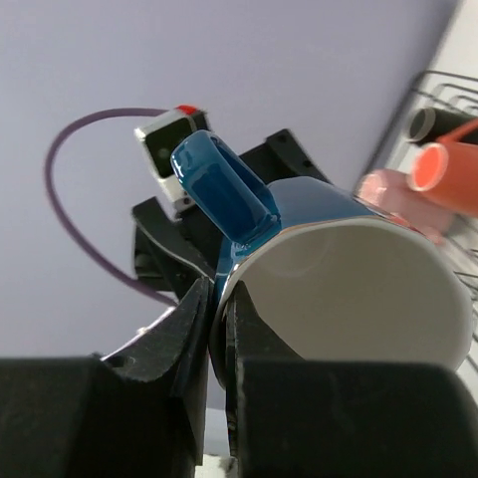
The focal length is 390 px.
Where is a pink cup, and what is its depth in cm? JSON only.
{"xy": [384, 189], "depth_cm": 50.8}
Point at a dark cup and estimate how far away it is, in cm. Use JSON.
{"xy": [431, 123], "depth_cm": 49.5}
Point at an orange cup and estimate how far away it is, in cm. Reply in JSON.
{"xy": [473, 179], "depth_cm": 42.4}
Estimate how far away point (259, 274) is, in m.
0.188
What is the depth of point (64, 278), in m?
0.776
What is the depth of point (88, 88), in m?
0.657
